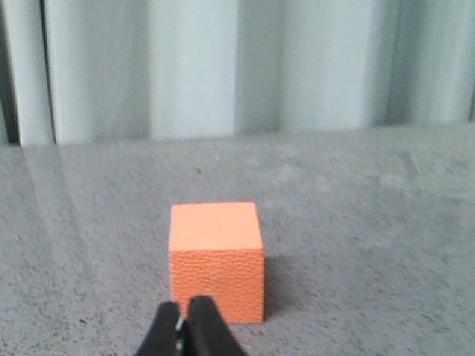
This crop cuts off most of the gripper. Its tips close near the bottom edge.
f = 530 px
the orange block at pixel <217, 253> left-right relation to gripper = right
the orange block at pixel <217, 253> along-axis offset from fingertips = 20 cm
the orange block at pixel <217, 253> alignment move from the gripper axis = right: 2 cm; down: 8 cm
